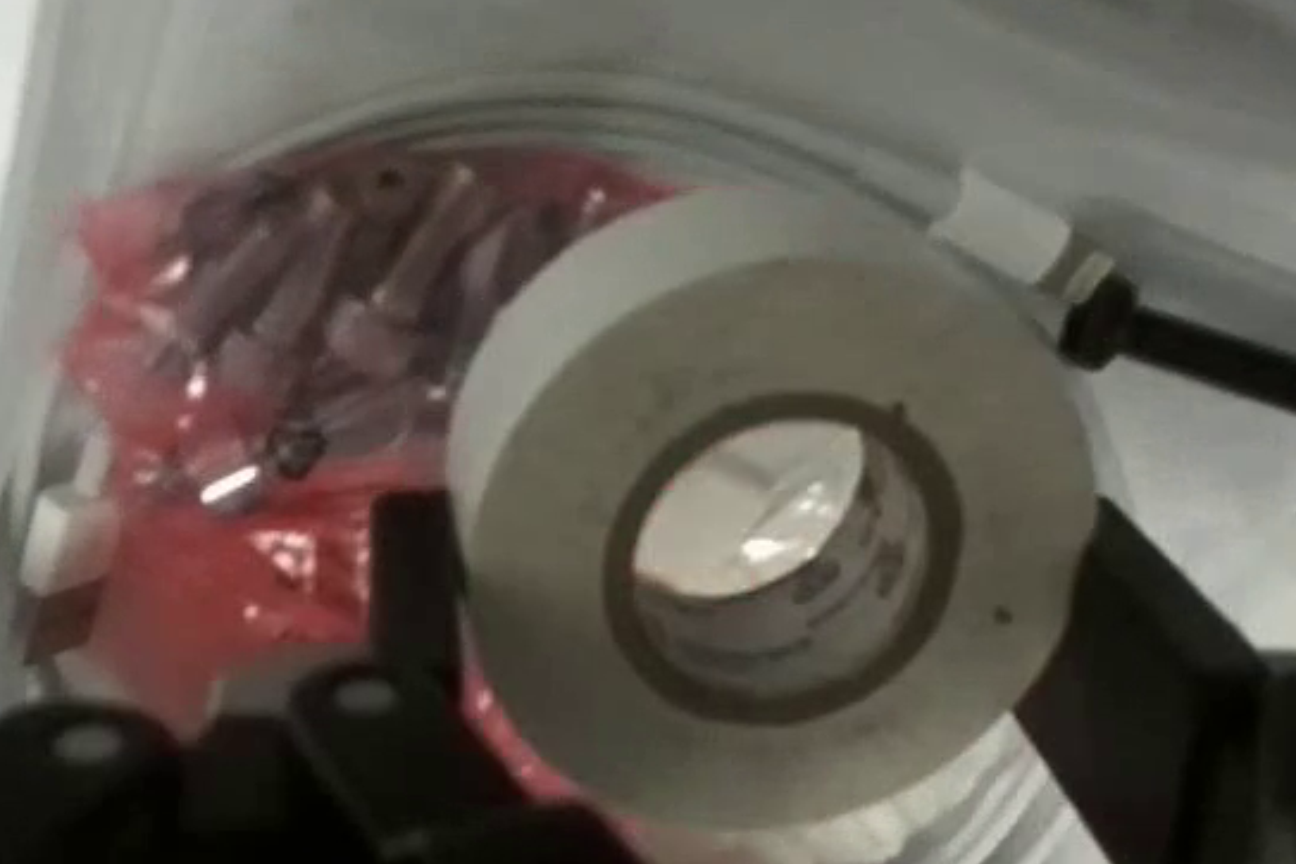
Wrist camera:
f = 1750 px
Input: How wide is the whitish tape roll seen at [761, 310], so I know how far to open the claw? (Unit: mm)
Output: 55 millimetres
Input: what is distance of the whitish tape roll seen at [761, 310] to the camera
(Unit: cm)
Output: 14.7 centimetres
